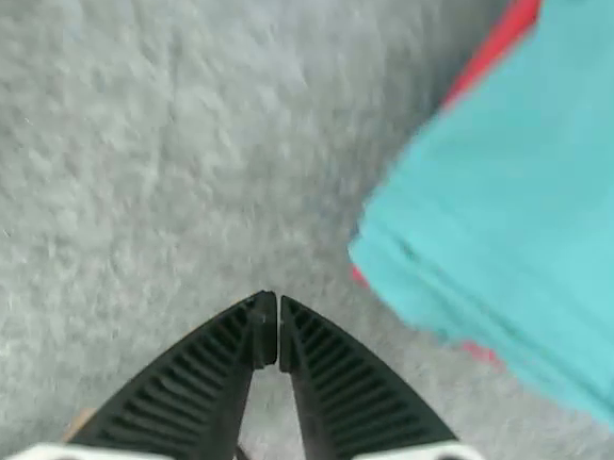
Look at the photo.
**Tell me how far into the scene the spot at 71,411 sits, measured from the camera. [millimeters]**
265 mm

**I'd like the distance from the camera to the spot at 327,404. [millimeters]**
93 mm

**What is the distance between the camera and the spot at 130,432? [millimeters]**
82 mm

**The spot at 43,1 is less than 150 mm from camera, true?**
no

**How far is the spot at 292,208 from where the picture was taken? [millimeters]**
225 mm

